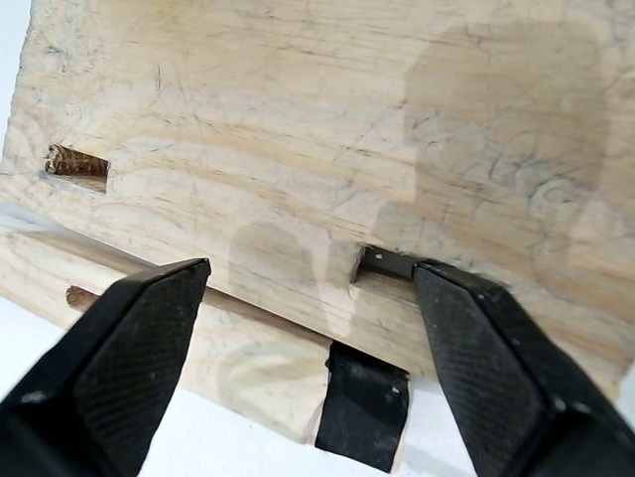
- Depth reading at the spot at pixel (x=347, y=54), in centimetres?
- Around 9.7cm.
- What's the z-distance of the spot at pixel (x=424, y=313) from the camera, in centimetres?
- Around 9.3cm.
- Find the depth of the spot at pixel (x=577, y=312). Give it in centimetres.
- Around 8.2cm.
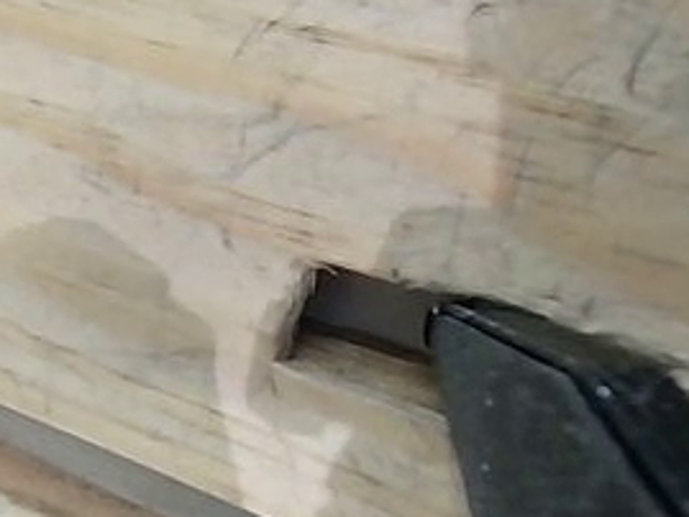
- Depth reading at the spot at pixel (x=572, y=44), in centimetres?
- Around 9.9cm.
- What's the z-distance of the spot at pixel (x=116, y=377) from the camera, in centimetres?
- Around 10.7cm.
- Find the depth of the spot at pixel (x=98, y=131). Give it in centimetres.
- Around 10.9cm.
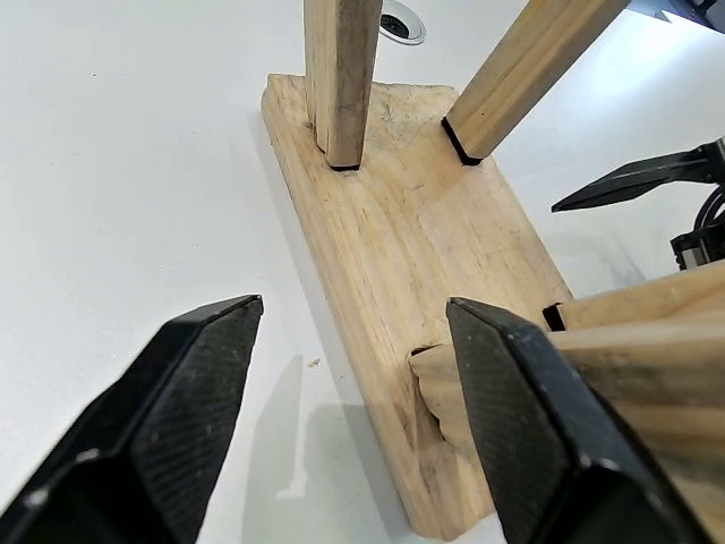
- Depth reading at the spot at pixel (x=380, y=236), in centimetres?
- Around 17.2cm.
- What's the z-distance of the spot at pixel (x=347, y=393) from the camera, in centimetres?
- Around 16.2cm.
- Find the depth of the spot at pixel (x=209, y=322). Give it in centimetres.
- Around 7.3cm.
